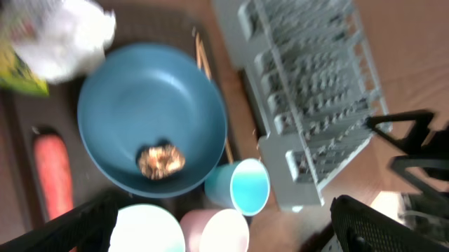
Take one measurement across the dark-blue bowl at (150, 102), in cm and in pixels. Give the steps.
Physical size ≈ 19.5 cm
Edges: (100, 68), (207, 175)
Size in the image = sqrt((207 - 100)^2 + (175 - 68)^2) = 151 px
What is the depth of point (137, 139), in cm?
32.1
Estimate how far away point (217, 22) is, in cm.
46.5
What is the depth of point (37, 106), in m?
0.259
